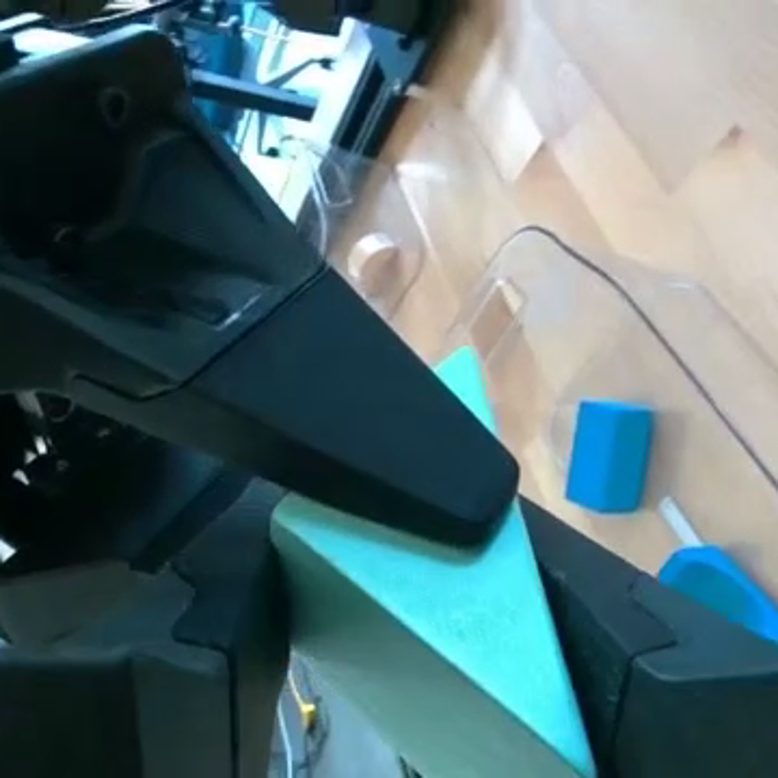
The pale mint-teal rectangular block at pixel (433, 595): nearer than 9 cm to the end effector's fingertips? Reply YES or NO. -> YES
